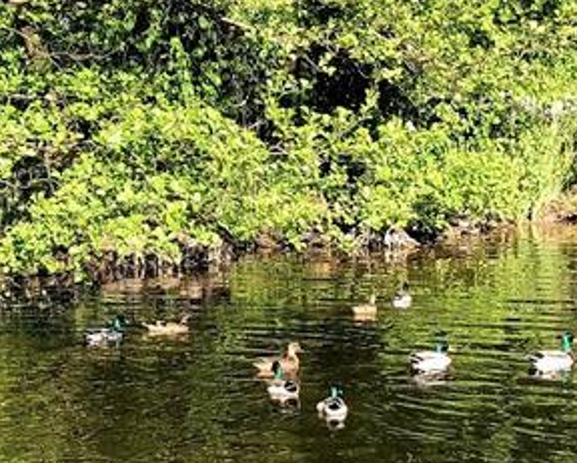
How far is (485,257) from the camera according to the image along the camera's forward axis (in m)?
39.1

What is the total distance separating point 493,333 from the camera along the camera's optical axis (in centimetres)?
2483

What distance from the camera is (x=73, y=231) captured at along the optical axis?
27917 millimetres

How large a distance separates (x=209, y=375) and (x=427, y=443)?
5.22 metres

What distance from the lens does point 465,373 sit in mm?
20876

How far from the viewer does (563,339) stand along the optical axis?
21.7m

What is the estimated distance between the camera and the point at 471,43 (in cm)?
3858

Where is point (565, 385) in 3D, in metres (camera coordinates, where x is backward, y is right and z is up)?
(-19.76, 3.81, -2.12)

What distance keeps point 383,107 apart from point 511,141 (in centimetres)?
517

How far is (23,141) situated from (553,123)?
2654 centimetres

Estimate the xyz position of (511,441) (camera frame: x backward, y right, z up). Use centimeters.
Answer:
(-1632, 254, -240)

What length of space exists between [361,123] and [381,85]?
1.16 metres

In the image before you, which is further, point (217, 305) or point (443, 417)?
point (217, 305)

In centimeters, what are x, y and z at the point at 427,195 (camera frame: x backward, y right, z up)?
(-3593, 344, 88)

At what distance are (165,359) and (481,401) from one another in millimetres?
5544

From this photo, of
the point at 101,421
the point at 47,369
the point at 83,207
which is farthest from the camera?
the point at 83,207

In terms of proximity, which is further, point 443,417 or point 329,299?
point 329,299

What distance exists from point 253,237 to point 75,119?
917 centimetres

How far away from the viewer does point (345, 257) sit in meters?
39.1

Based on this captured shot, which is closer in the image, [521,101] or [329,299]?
[329,299]

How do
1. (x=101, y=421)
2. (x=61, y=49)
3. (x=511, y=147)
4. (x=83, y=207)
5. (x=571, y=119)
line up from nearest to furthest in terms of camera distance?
(x=101, y=421) < (x=83, y=207) < (x=61, y=49) < (x=511, y=147) < (x=571, y=119)

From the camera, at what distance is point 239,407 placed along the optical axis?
1834 cm

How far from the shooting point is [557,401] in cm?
1865
